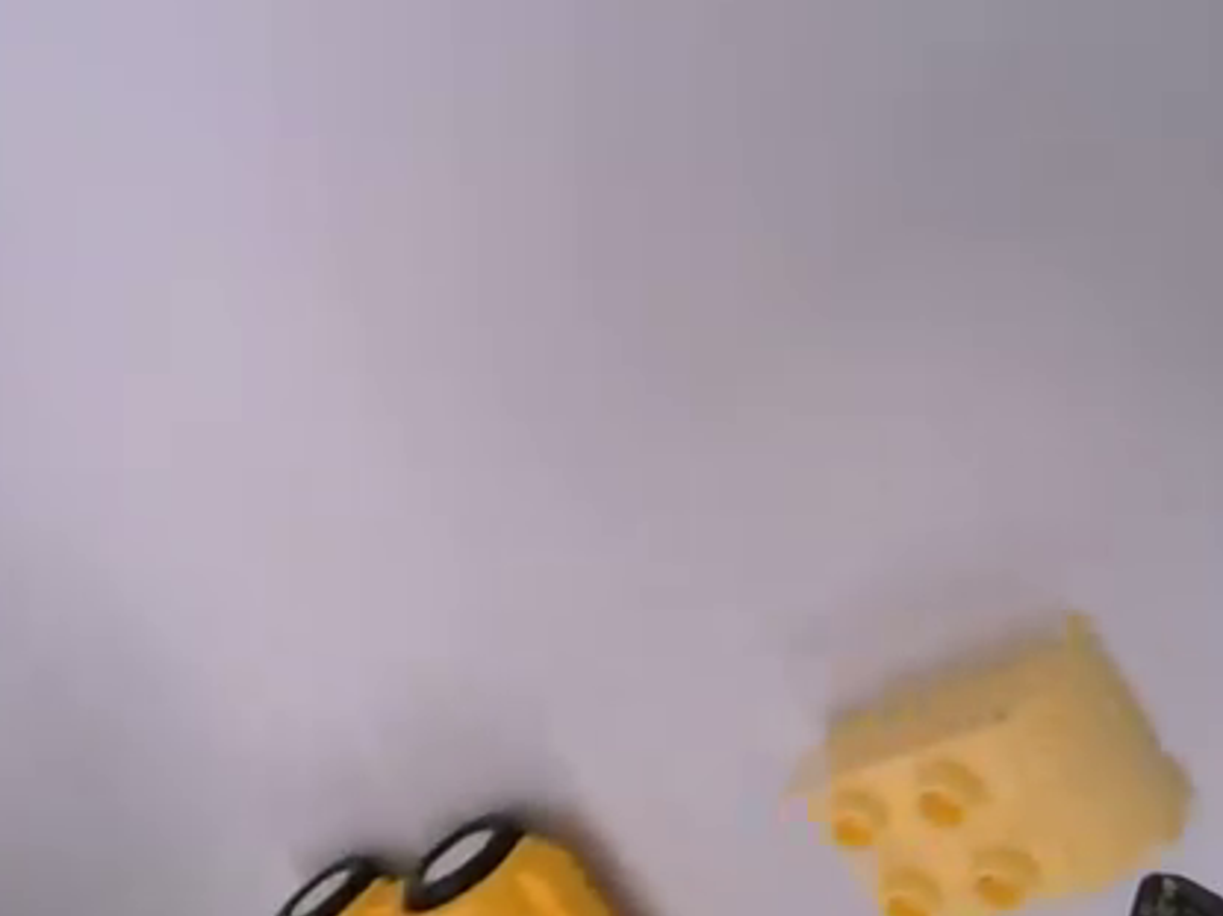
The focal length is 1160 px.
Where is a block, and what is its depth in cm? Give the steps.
Pixel: (1003, 781)
Edge pixels: (836, 848), (1150, 728)
Apparent size = √((1150 - 836)² + (848 - 728)²) = 336 px
True size ≈ 5.0 cm
Distance from the camera = focal length × true size / apparent size = 1160 × 5.0 / 336 = 17.3 cm
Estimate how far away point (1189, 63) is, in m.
0.137
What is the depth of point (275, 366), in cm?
22.5
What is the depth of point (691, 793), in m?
0.222
